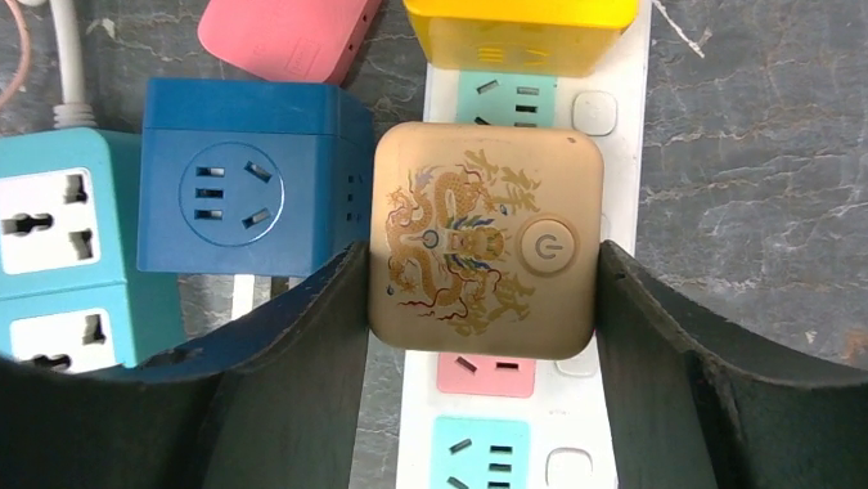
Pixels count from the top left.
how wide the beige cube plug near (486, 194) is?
approx. 2.1in
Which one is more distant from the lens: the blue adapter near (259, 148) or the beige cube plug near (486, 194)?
the blue adapter
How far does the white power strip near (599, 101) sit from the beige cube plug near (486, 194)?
approx. 3.2in
